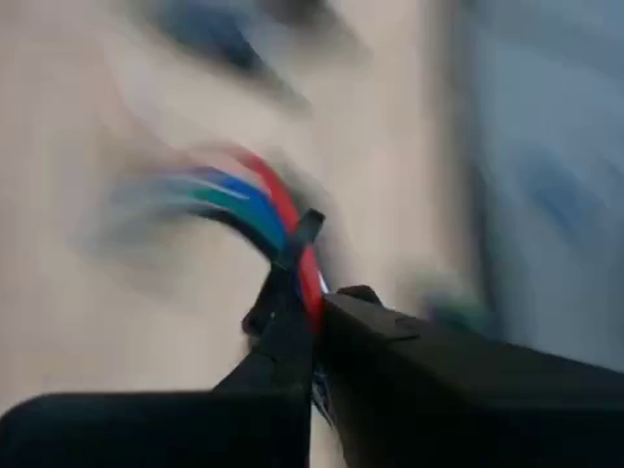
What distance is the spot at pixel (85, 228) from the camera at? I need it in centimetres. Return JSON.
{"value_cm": 33.9}
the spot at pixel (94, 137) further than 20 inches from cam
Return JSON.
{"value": false}
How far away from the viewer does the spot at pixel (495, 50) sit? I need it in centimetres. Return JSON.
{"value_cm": 60.7}
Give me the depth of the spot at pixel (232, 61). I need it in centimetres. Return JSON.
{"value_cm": 42.4}
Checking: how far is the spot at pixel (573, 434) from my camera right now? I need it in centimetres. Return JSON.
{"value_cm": 3.8}
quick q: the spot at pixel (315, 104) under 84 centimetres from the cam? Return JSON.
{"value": true}
